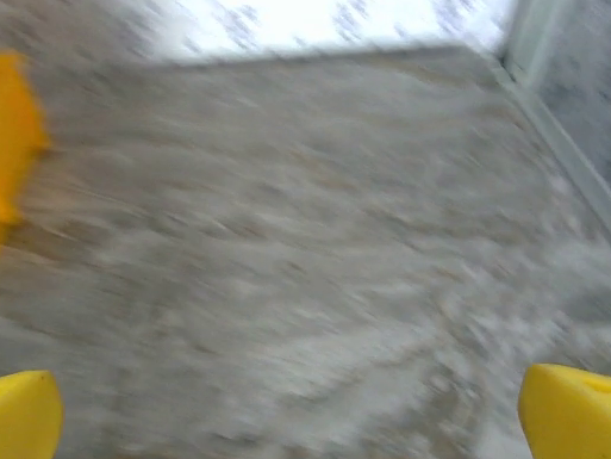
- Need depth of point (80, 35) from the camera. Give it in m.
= 0.472
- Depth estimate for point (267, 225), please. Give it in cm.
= 35.5
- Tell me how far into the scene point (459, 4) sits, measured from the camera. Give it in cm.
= 50.2
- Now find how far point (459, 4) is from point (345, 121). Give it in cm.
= 20.3
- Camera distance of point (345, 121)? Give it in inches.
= 17.2
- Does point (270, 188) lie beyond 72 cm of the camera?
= No.
